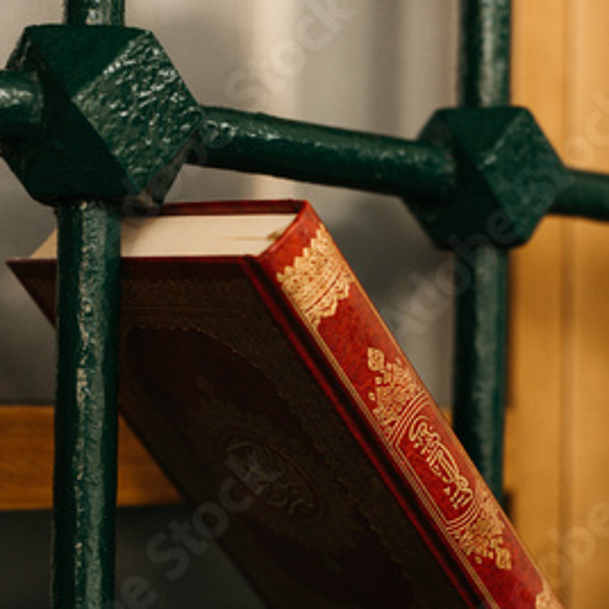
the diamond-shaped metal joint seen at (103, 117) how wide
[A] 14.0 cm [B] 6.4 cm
[B]
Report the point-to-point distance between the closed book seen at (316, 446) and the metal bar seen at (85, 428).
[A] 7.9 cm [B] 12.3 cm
[A]
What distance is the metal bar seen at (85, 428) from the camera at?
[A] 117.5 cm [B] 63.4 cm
[B]
